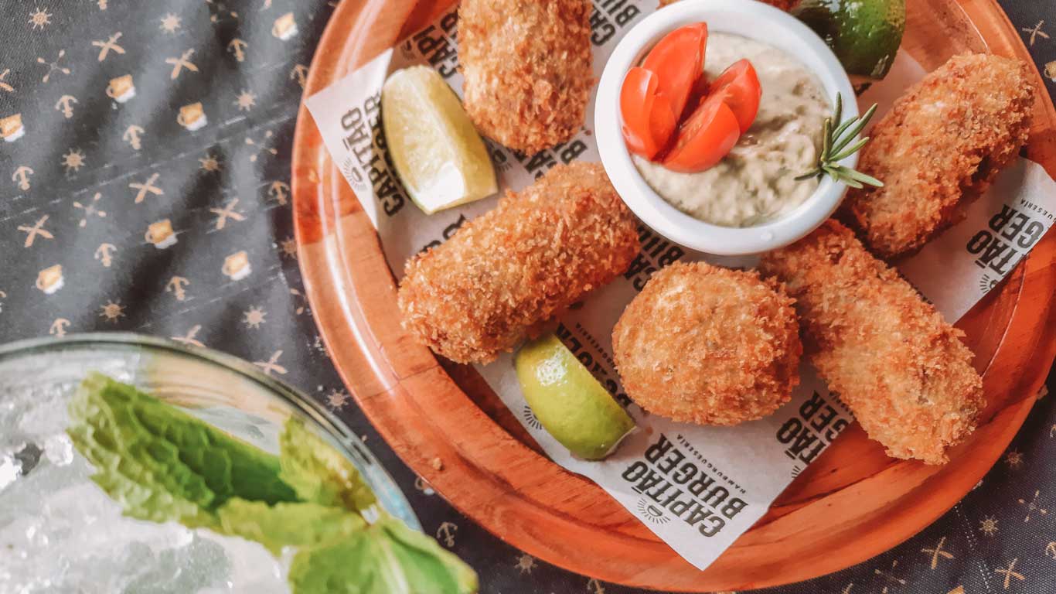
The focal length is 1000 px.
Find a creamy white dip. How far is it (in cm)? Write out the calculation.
Location: (758, 148)
Edge pixels: (714, 222), (796, 61)
Apparent span = sqrt((796 - 714)**2 + (222 - 61)**2) = 181 px
Physical span ~ 4.9 cm
Depth = focal length * physical span / apparent span = 1000 * 4.9 / 181 = 27.1 cm
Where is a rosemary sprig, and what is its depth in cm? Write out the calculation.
Location: (842, 148)
Edge pixels: (837, 182), (842, 97)
Apparent span = sqrt((842 - 837)**2 + (182 - 97)**2) = 85 px
Physical span ~ 2.3 cm
Depth = focal length * physical span / apparent span = 1000 * 2.3 / 85 = 27.1 cm
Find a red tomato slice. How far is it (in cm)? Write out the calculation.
Location: (678, 63)
Edge pixels: (672, 111), (689, 25)
Apparent span = sqrt((689 - 672)**2 + (111 - 25)**2) = 88 px
Physical span ~ 2.4 cm
Depth = focal length * physical span / apparent span = 1000 * 2.4 / 88 = 27.3 cm
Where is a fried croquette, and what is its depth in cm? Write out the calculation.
Location: (880, 345)
Edge pixels: (798, 241), (957, 442)
Apparent span = sqrt((957 - 798)**2 + (442 - 241)**2) = 256 px
Physical span ~ 7.1 cm
Depth = focal length * physical span / apparent span = 1000 * 7.1 / 256 = 27.7 cm
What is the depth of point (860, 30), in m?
0.281
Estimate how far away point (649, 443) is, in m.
0.291
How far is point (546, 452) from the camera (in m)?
0.289
